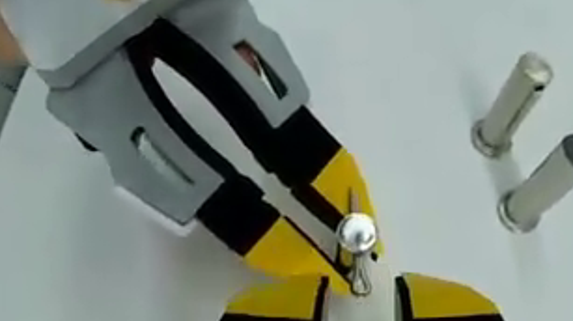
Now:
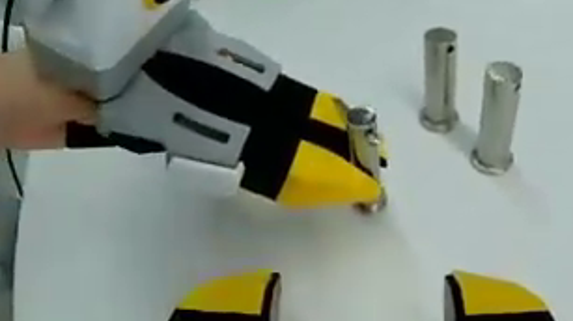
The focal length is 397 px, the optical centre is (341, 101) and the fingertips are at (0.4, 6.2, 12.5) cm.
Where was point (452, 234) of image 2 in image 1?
[441, 262]
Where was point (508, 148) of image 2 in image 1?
[540, 212]
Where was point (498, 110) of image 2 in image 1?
[555, 176]
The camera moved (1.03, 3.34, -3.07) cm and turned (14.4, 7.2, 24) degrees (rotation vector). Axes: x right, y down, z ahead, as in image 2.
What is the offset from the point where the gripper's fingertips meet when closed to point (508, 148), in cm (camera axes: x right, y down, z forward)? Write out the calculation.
Match in image 1: (540, 212)
Lens distortion: large, but it mostly cancels out here
Without the rotation = (540, 212) rotated by (-14.4, -7.2, -24) degrees = (543, 230)
Parallax in y = 230 - 148 = 82 px
Pixels from centre = 230 - 101 = 129 px
Depth = (focal length × move down - pixels from centre × move ahead) / parallax = (397 × 3.34 - 129 × (-3.07)) / 82 = (1325.98 - (-396.03)) / 82 = 1722.01 / 82 = 21.0 cm
Right of the camera ≈ 9.5 cm
Down from the camera ≈ 2.7 cm
From the fingertips = (right, down, depth) - fingertips = (9.5, 2.7, 21.0) - (0.4, 6.2, 12.5) = (9.1, -3.5, 8.5) cm
Is that point where the fingertips would close? no
